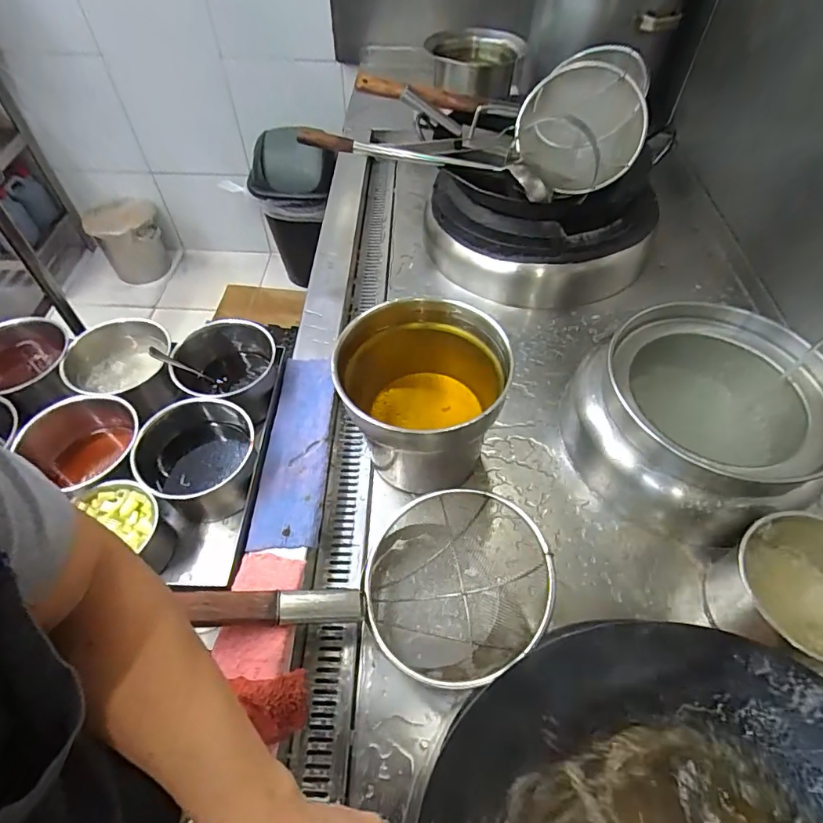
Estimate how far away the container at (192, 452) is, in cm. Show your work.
Opposite edges: (130, 456), (255, 456)
Real span ≈ 18.0 cm
Span in pixels = 255 − 130 = 125 px
Focal length ≈ 490 px
Depth = focal length × real span / span in pixels = 490 × 18.0 / 125 = 70.6 cm
